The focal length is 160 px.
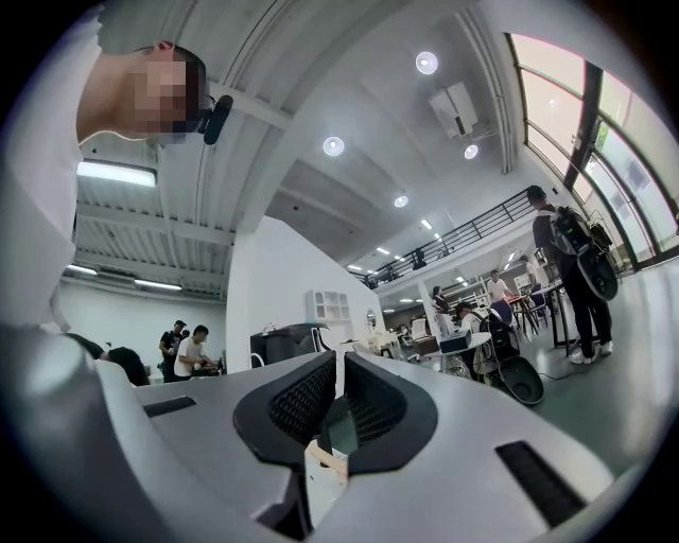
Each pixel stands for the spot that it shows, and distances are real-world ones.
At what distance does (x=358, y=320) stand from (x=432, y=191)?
18.316 ft

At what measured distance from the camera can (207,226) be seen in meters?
1.886

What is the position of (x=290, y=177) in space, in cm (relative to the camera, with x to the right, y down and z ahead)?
(-155.4, -292.4, 438.2)

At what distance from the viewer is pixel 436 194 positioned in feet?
17.778

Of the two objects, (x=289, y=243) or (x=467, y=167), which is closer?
(x=289, y=243)

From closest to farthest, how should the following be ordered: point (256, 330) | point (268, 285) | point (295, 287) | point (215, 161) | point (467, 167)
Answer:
1. point (215, 161)
2. point (256, 330)
3. point (268, 285)
4. point (295, 287)
5. point (467, 167)

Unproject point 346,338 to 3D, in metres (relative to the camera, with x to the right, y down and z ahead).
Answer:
(0.116, 1.370, 3.165)

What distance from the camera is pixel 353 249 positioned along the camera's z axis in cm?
790.4

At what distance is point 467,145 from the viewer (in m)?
3.465

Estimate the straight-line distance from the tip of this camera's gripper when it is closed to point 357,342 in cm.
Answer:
305.9

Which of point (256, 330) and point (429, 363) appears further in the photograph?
point (429, 363)

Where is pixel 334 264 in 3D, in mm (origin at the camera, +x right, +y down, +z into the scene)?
(-152, -201, 4006)

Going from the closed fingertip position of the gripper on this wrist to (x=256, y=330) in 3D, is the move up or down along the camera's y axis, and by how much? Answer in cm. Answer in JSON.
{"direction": "down", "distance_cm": 80.0}

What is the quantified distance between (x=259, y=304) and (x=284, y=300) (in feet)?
1.569

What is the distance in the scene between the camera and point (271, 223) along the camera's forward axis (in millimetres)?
3088

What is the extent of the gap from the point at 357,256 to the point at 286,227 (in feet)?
16.118

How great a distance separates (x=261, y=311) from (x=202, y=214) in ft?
5.373

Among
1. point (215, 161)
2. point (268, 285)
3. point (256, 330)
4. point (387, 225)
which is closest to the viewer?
point (215, 161)

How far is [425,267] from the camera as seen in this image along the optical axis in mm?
5200

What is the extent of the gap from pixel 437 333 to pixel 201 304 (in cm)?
698.5

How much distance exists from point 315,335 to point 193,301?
400.7 cm

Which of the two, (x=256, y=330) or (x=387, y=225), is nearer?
(x=256, y=330)

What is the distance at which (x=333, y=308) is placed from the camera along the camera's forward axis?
324.9 centimetres

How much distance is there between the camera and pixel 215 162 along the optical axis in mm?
1173

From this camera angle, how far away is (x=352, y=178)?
4.981m

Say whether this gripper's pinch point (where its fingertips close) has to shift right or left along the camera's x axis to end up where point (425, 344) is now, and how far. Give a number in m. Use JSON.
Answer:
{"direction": "right", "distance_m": 0.576}

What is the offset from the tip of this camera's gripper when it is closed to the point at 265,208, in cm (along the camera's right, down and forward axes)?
(-82.4, -76.6, 150.6)
